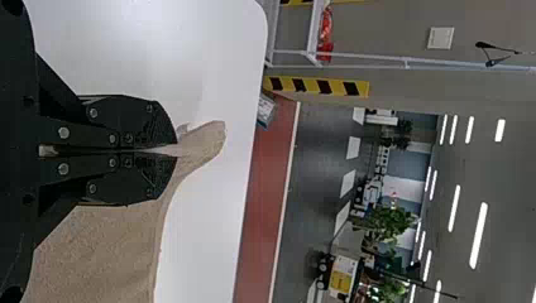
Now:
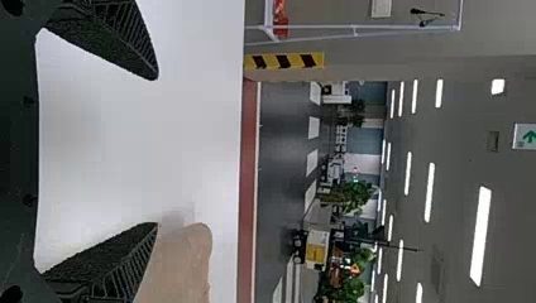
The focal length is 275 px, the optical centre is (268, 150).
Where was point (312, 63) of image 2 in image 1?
[355, 92]
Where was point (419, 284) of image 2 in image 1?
out of view
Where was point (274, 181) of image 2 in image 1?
[305, 202]
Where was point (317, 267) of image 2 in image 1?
[341, 296]
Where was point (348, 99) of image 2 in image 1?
[394, 120]
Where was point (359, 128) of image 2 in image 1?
[403, 150]
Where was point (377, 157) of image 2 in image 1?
[420, 183]
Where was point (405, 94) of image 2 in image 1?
[459, 122]
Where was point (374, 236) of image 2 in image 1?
[408, 273]
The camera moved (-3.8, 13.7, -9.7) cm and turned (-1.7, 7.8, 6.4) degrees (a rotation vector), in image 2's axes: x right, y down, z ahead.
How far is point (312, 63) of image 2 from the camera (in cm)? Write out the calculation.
Same point in image 1: (355, 92)
Lens distortion: small
Corrected for the turn = (355, 92) rotated by (1.7, -7.8, -6.4) degrees = (309, 78)
Parallax in y = 78 - 63 = 15 px
Pixels from centre = 78 - 150 = -72 px
Depth = (focal length * move down - pixels from centre * move ahead) / parallax = (275 * 13.7 - (-72) * (-9.7)) / 15 = (3767.5 - 698.4) / 15 = 3069.1 / 15 = 204.6 cm
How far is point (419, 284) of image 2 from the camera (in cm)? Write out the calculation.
Same point in image 1: out of view, so can't triangulate
Depth ~ 611.7 cm
